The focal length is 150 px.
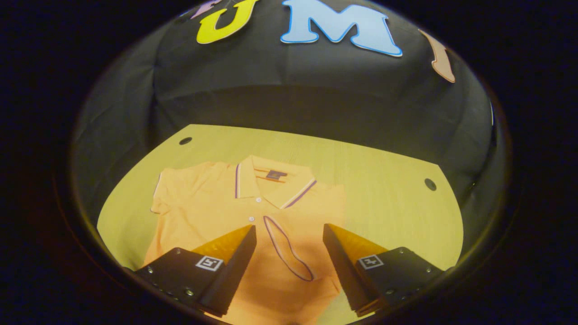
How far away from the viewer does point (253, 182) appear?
0.917 ft

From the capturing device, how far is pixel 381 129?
36.9 centimetres

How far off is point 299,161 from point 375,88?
32.2 cm

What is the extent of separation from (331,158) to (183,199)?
369 mm

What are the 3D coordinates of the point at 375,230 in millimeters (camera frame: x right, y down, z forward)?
(154, 131, 200)

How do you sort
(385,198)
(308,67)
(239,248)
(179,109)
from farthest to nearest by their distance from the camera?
(179,109)
(308,67)
(385,198)
(239,248)

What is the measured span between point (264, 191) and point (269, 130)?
0.942 ft

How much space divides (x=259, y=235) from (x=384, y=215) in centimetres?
23.4

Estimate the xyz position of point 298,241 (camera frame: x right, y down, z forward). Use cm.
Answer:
(1.2, 12.5, 18.4)

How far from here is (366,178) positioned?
0.305m

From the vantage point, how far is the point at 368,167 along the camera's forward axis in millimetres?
337

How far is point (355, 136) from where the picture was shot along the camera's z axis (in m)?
0.411

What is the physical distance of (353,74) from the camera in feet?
0.939

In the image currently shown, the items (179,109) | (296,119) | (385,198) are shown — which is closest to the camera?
(385,198)

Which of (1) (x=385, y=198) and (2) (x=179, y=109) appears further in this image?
(2) (x=179, y=109)

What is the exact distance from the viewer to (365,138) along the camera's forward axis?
0.406 meters

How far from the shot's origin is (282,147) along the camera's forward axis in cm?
39.8

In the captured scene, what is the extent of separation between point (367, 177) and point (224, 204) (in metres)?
0.318

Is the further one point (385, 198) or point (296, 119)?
point (296, 119)

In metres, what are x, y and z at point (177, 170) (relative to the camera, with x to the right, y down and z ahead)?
(-0.303, 0.013, 0.303)

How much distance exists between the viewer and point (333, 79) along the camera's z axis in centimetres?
31.4

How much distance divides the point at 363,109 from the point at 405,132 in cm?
17.1

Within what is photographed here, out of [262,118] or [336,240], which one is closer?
[336,240]
